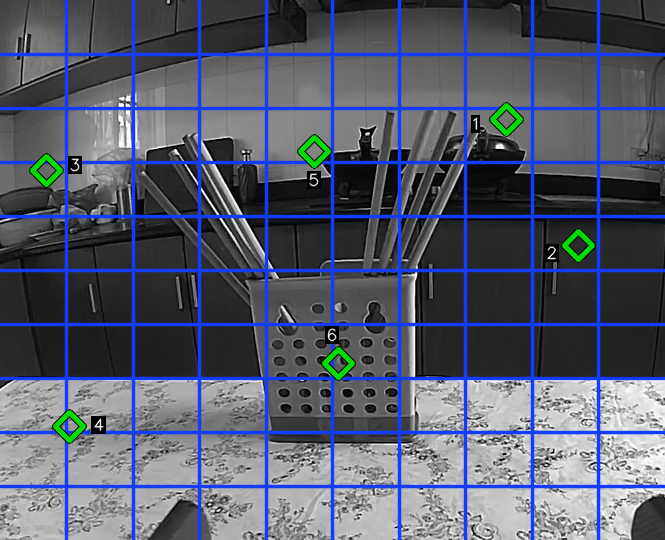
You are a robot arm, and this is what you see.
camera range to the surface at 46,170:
8 feet.
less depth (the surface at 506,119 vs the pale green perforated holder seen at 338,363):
The pale green perforated holder seen at 338,363.
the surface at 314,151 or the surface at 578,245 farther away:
The surface at 314,151.
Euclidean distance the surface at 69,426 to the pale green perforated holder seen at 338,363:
1 foot.
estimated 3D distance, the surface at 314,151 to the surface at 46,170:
5 feet.
